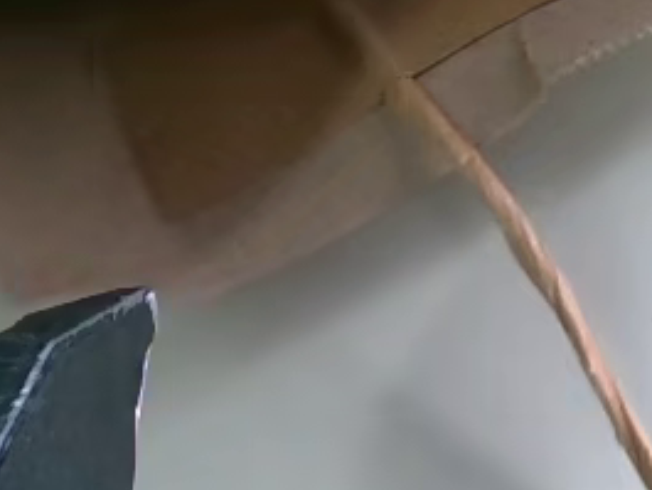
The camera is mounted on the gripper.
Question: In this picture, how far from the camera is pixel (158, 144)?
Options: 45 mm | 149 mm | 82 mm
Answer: 149 mm

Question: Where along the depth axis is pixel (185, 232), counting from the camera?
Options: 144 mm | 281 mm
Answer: 144 mm

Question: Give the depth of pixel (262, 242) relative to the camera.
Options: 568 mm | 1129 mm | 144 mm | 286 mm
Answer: 144 mm

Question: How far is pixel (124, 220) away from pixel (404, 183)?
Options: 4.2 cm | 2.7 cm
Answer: 4.2 cm

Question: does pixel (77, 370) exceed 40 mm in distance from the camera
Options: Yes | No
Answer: Yes

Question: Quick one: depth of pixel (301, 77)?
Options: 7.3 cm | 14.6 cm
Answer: 14.6 cm

